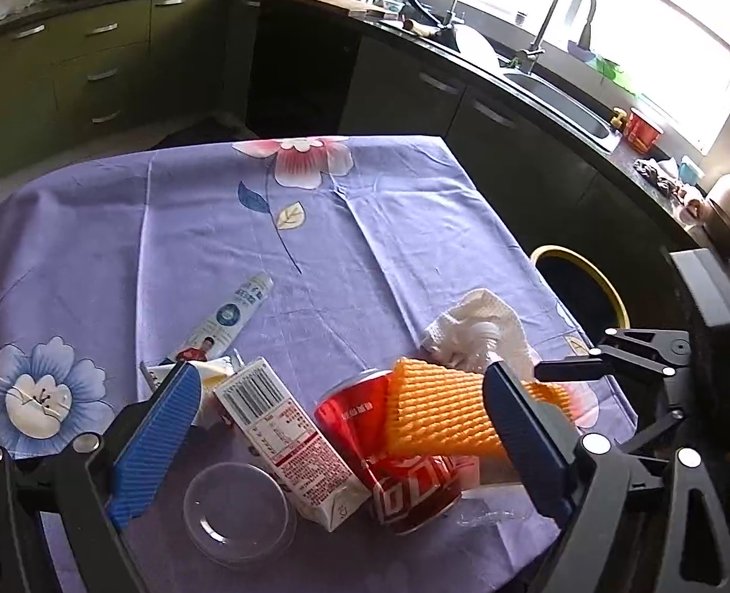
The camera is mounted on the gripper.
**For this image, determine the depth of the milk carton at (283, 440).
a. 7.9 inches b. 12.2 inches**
a

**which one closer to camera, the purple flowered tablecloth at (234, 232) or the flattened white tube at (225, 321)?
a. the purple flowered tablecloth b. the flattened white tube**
b

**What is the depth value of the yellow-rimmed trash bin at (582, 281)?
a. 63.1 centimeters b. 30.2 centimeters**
a

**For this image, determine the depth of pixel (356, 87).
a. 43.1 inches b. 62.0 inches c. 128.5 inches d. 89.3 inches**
a

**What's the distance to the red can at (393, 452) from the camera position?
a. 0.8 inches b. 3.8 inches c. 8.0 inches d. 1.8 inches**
c

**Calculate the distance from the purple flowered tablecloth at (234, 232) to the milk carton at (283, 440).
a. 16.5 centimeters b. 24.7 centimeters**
b

